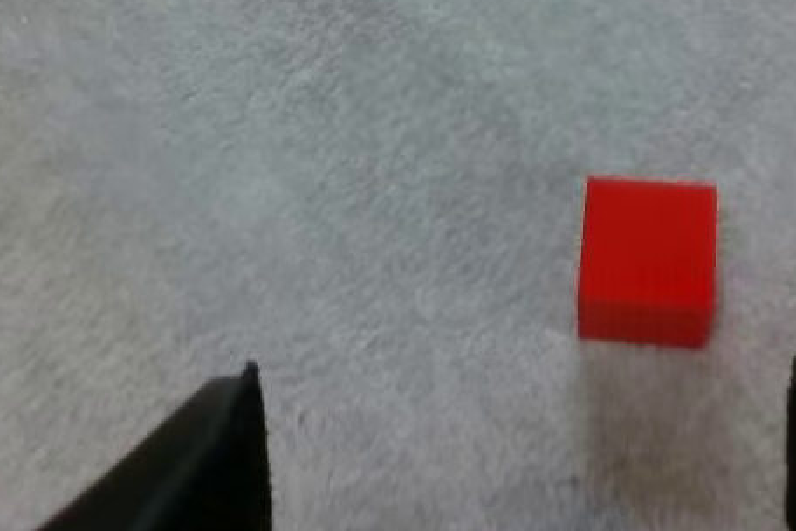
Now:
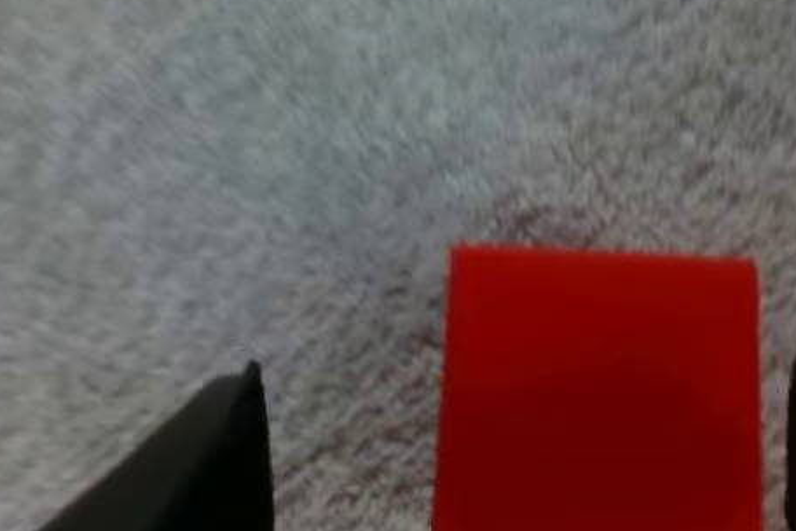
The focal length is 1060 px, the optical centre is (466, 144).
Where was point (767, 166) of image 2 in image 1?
[728, 175]
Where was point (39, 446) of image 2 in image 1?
[378, 282]
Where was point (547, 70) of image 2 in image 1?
[621, 129]
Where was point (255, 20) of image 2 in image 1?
[480, 101]
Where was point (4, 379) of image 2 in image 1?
[361, 253]
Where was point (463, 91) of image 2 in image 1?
[580, 136]
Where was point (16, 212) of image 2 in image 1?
[367, 181]
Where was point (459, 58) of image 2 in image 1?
[579, 122]
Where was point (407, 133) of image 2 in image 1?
[553, 154]
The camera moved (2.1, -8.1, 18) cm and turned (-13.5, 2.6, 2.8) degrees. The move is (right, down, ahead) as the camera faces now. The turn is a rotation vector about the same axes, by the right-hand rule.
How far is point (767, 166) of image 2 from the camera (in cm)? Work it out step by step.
Same point in image 1: (728, 175)
Lens distortion: small
Without the rotation = (728, 175) rotated by (13.5, -2.6, -2.8) degrees = (678, -89)
Disparity in y = -89 - 166 = -255 px
Pixels from centre = -89 - 144 = -233 px
Depth = (focal length * move down - pixels from centre * move ahead) / disparity = (1060 * (-8.1) - (-233) * 18) / (-255) = (-8586 - (-4194)) / (-255) = -4392 / (-255) = 17.2 cm
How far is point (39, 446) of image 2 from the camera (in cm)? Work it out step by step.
Same point in image 1: (378, 282)
Lens distortion: small
Without the rotation = (378, 282) rotated by (13.5, -2.6, -2.8) degrees = (330, 37)
Disparity in y = 37 - 446 = -409 px
Pixels from centre = 37 - 144 = -107 px
Depth = (focal length * move down - pixels from centre * move ahead) / disparity = (1060 * (-8.1) - (-107) * 18) / (-409) = (-8586 - (-1926)) / (-409) = -6660 / (-409) = 16.3 cm
